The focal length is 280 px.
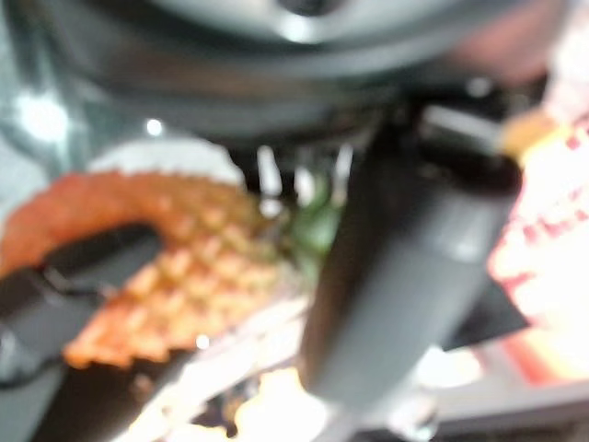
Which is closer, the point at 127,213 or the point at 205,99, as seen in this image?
the point at 205,99

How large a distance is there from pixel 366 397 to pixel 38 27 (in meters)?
0.26

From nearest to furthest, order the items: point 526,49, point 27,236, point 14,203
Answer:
point 526,49
point 27,236
point 14,203

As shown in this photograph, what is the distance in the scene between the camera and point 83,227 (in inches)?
5.00

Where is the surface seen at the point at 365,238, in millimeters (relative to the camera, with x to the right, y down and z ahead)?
(13, 1, 63)

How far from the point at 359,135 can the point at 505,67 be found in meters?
0.03

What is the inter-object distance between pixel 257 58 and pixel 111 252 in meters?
0.10

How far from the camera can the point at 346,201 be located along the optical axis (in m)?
0.07

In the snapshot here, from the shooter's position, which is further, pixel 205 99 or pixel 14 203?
pixel 14 203

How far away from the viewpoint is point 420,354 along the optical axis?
0.258ft

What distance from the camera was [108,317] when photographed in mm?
127

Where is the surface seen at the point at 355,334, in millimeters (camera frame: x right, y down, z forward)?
(14, 29, 79)

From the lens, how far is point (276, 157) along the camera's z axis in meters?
0.15

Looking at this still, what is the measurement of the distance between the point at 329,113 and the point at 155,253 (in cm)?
10.1

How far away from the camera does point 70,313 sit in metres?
0.10

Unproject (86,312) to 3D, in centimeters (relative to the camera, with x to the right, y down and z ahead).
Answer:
(-8.1, 3.0, 10.3)

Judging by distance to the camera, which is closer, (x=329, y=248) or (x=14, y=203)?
(x=329, y=248)

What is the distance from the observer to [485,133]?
0.165 ft

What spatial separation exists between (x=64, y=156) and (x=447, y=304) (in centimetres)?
30.6

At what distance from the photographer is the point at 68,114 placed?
20.9cm

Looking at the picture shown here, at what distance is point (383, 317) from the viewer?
71mm

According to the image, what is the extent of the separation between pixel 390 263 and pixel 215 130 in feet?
0.17

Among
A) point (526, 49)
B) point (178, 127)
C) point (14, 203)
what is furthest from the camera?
point (14, 203)
